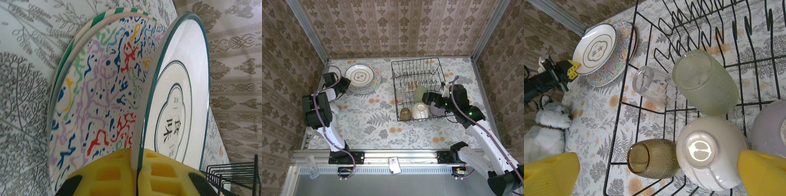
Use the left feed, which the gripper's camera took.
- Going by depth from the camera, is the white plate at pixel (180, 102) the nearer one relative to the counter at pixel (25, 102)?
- no
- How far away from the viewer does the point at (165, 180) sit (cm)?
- 5.9 cm.
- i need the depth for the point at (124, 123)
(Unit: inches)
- Maybe 6.4 in.
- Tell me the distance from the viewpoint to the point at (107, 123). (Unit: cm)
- Looks like 14.5 cm.
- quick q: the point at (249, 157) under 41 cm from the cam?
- no
